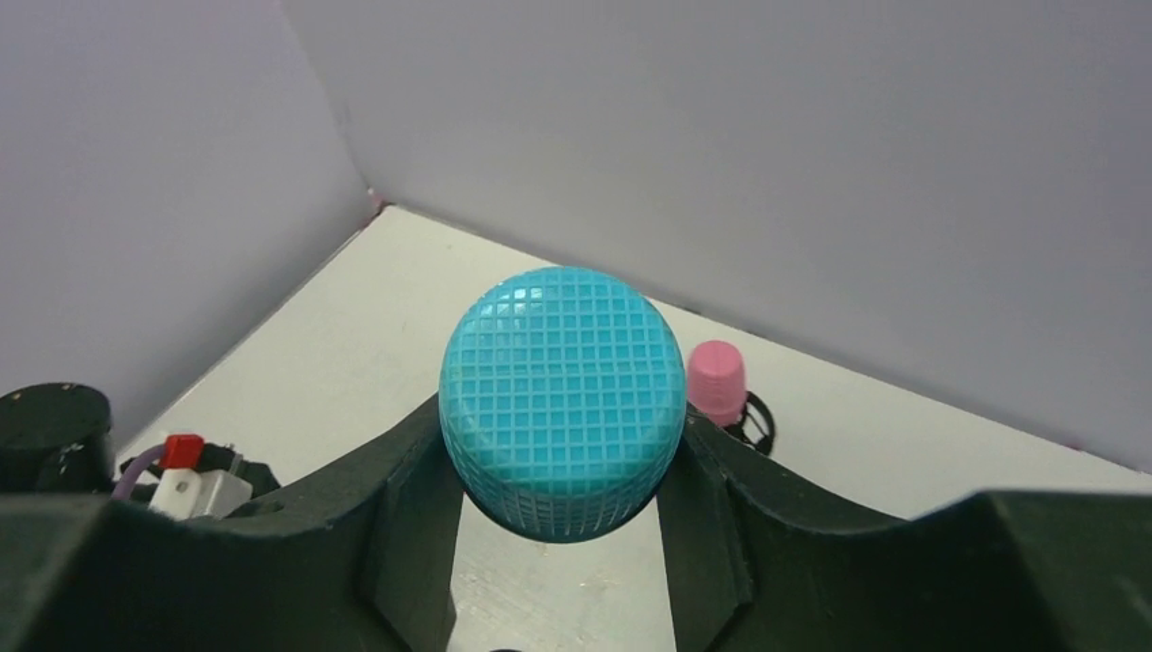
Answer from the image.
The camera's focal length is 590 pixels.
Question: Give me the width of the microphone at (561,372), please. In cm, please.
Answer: About 4.1cm.

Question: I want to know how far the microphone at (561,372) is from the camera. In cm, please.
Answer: About 9.8cm.

